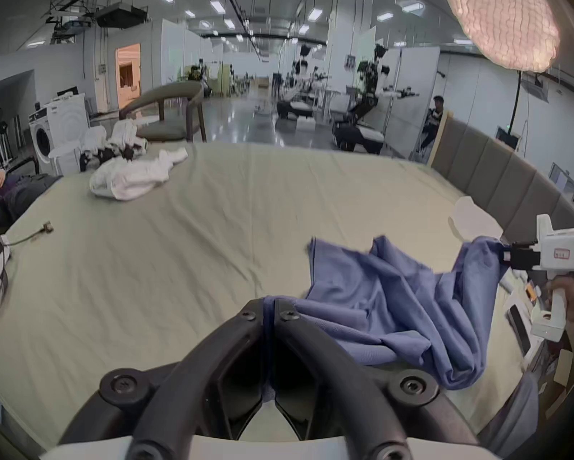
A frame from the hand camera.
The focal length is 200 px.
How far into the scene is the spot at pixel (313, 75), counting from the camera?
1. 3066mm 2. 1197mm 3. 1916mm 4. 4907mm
1
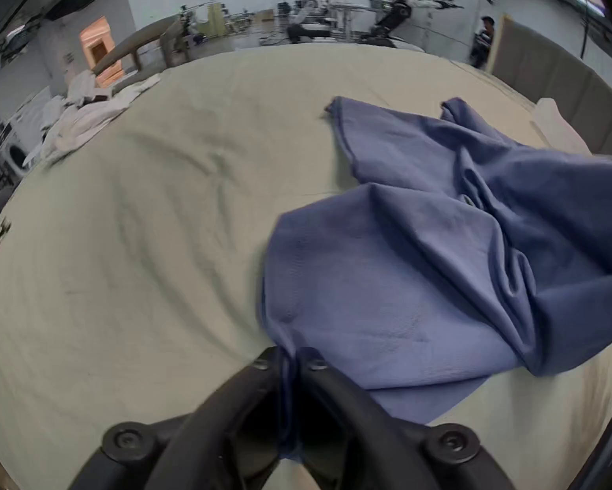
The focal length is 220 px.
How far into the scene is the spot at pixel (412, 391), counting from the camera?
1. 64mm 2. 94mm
2
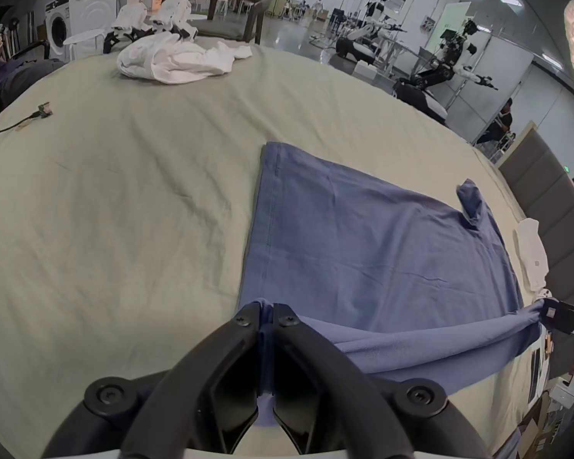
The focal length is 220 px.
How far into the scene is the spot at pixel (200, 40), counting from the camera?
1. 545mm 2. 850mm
1
